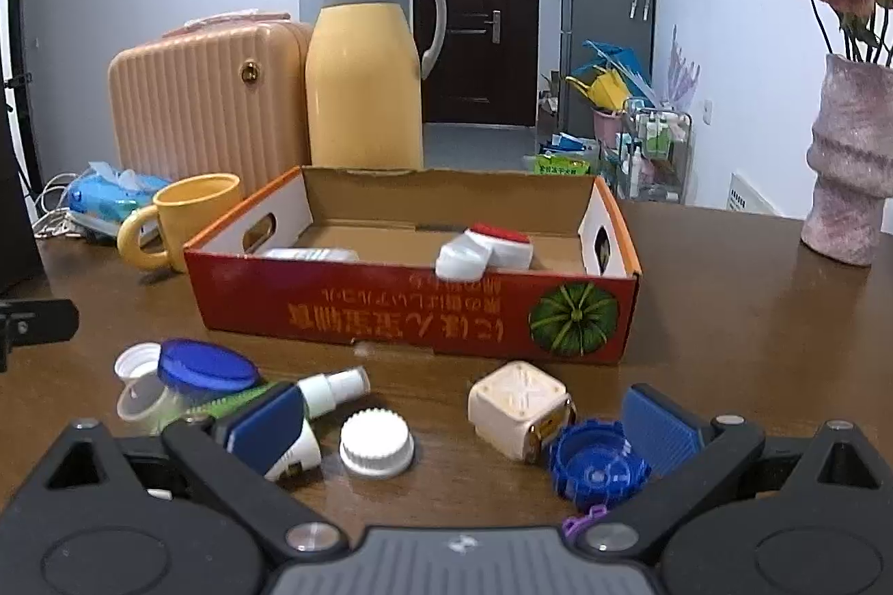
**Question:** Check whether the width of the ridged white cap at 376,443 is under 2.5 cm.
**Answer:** No.

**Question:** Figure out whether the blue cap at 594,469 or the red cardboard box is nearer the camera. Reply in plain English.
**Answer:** The blue cap is nearer.

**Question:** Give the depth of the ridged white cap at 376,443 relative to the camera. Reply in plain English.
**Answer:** Depth: 25.4 cm.

